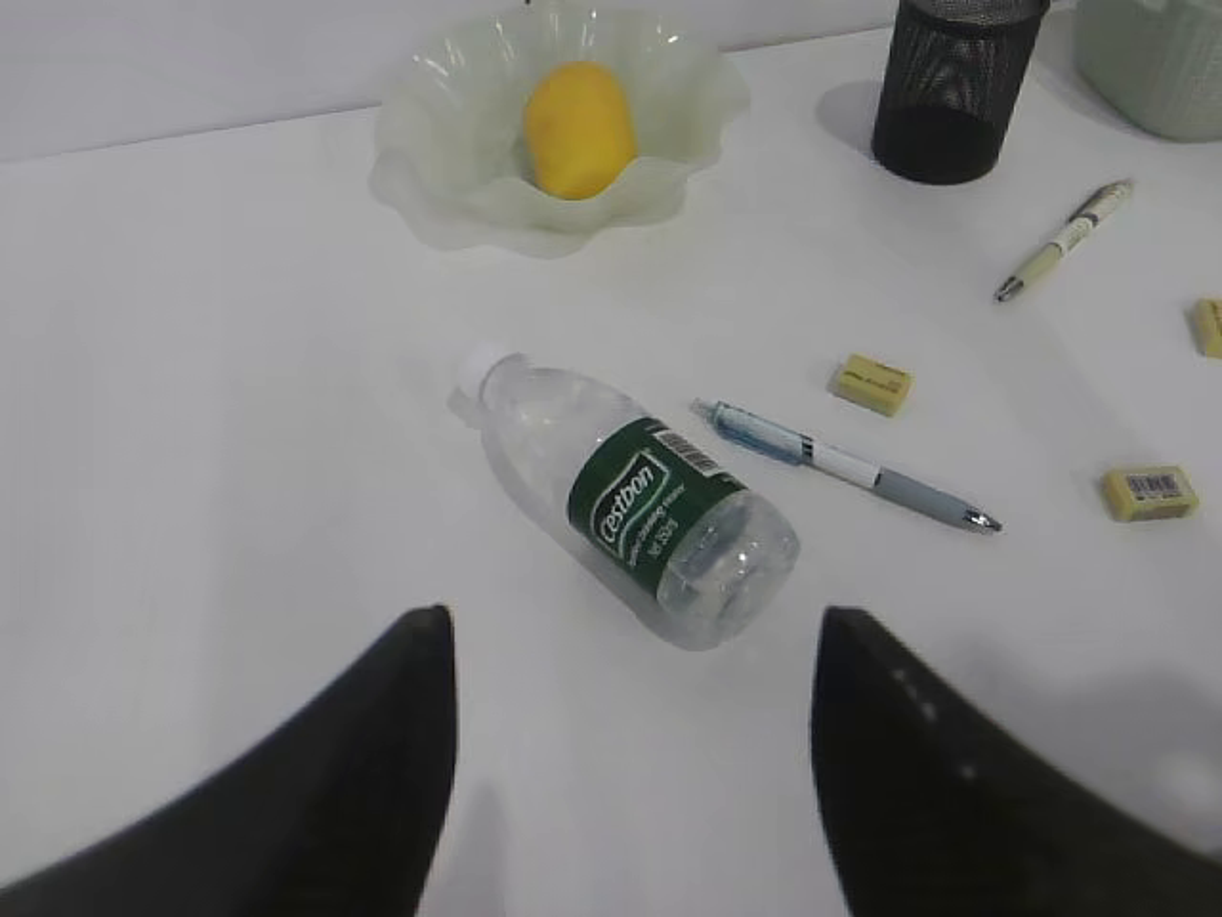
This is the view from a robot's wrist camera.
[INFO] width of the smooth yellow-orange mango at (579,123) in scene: 62 millimetres
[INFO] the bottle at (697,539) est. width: 56 millimetres
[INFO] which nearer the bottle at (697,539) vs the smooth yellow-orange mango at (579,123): the bottle
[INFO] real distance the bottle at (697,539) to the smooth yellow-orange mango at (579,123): 287 millimetres
